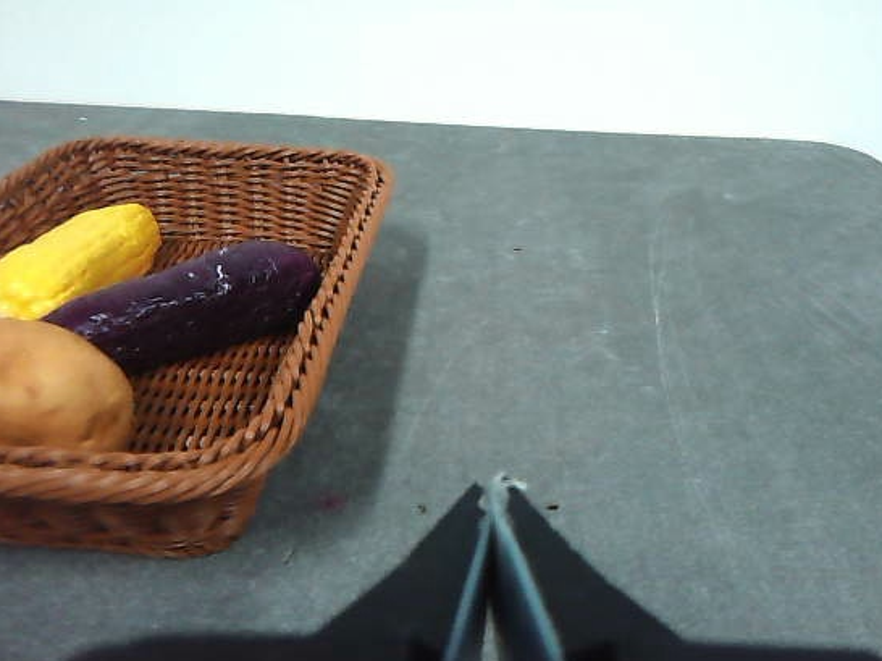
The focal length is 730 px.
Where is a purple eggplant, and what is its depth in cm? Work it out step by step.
Position in the image: (246, 291)
Endpoints: (174, 268), (199, 355)
Size in pixels = sqrt((199 - 174)^2 + (355 - 268)^2) = 91 px
Physical size: about 4.0 cm
Depth = focal length * physical size / size in pixels = 730 * 4.0 / 91 = 32.1 cm
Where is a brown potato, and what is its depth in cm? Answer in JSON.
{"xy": [47, 388], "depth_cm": 23.9}
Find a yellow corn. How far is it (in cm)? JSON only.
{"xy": [102, 248], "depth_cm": 35.1}
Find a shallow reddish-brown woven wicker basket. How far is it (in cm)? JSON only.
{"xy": [220, 416], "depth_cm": 31.0}
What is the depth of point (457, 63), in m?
0.678
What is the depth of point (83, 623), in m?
0.236
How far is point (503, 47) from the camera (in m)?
0.670
